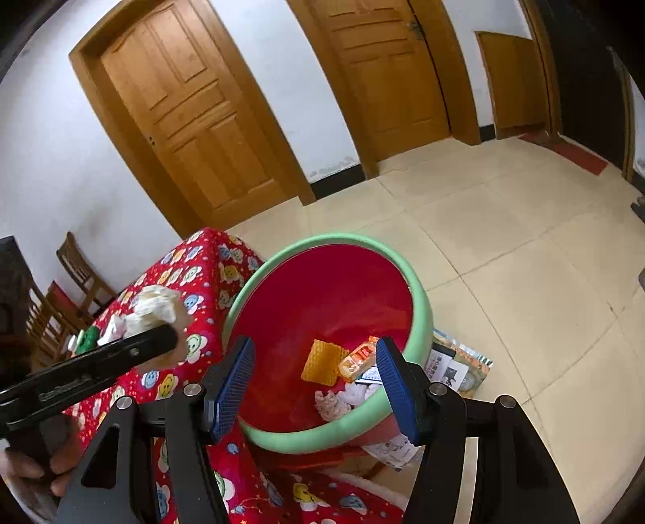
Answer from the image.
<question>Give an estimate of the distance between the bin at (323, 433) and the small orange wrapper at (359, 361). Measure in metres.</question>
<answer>I get 0.266 metres.</answer>
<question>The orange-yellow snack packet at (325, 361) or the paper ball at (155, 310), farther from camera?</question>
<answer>The orange-yellow snack packet, I'd say.</answer>
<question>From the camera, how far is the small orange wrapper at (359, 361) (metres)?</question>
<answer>I'd say 0.400 metres.</answer>
